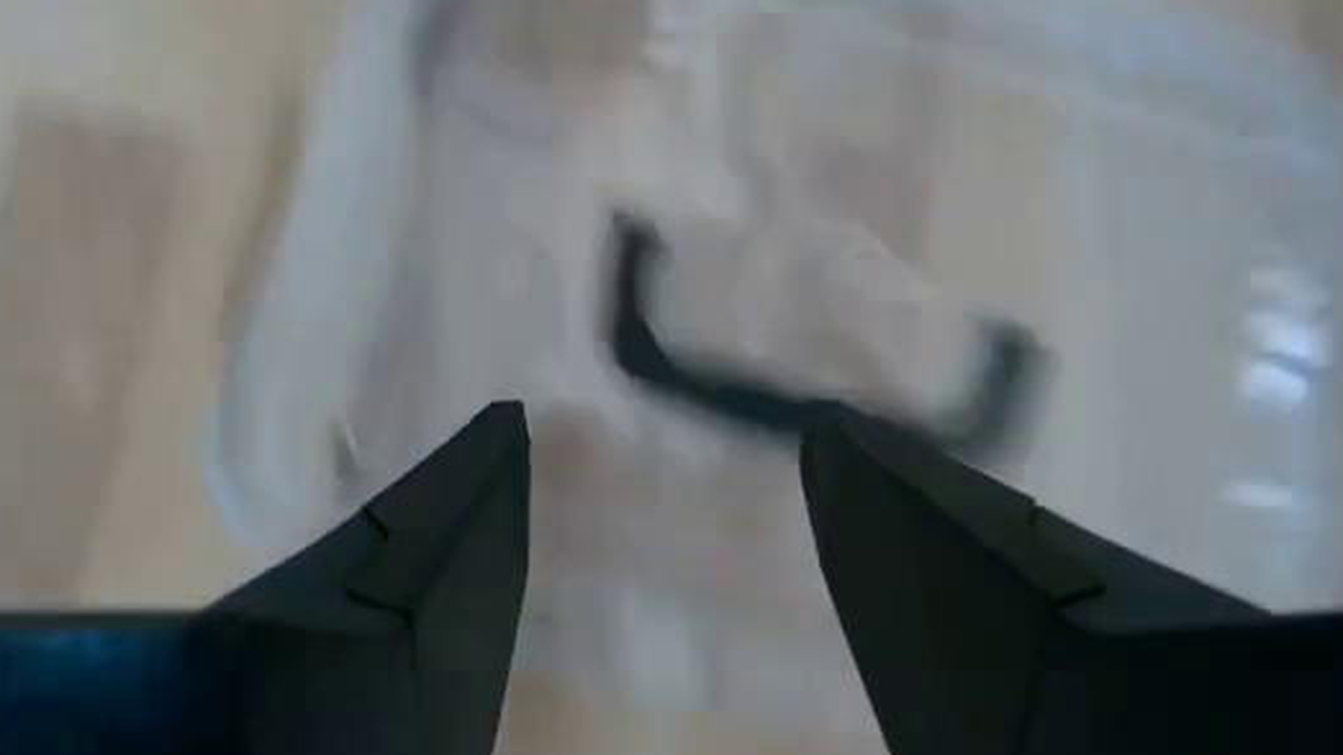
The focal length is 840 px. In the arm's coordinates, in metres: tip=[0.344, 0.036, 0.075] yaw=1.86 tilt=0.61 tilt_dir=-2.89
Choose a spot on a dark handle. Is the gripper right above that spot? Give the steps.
Dark handle: pixel (799, 394)
Spot straight below the gripper: (628, 483)
Error right in the image ≈ 0.040 m
Error up in the image ≈ 0.020 m
Image right, in the arm's axes = (cos(yaw), sin(yaw)) = (cos(1.86), sin(1.86)) = (-0.285, 0.958)
Image up, in the arm's axes = (-sin(yaw), cos(yaw)) = (-0.958, -0.285)
Move = error right × image right + error up × image up = 0.040 × (-0.285, 0.958) + 0.020 × (-0.958, -0.285) = (-0.031, 0.033) m
Target = tip + move = (0.344, 0.036) + (-0.031, 0.033) = (0.313, 0.069) m
Length of the move = √((-0.031)² + 0.033²) = 0.045 m
Lined up (within 0.02 m)? 0.045 ≥ 0.02, so no
